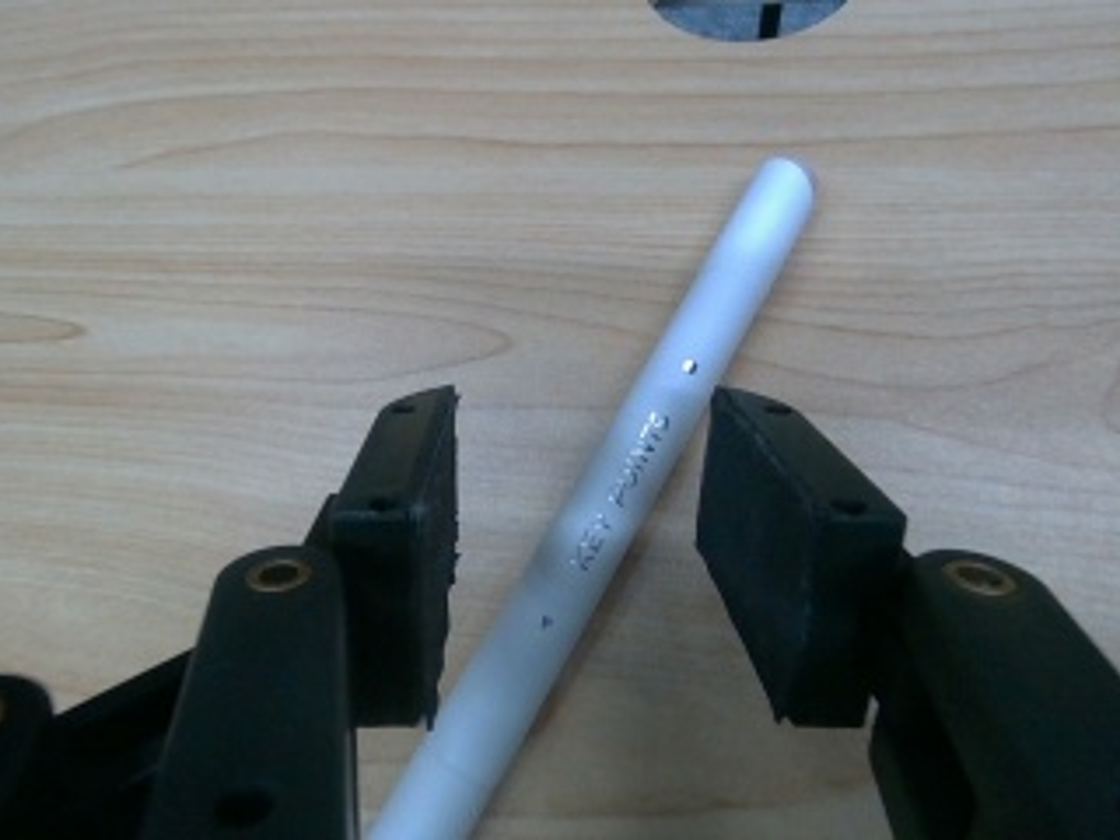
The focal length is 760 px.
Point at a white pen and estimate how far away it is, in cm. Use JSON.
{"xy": [621, 488], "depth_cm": 11.9}
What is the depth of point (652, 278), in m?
0.146
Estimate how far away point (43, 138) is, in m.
0.199
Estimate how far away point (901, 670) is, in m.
0.070
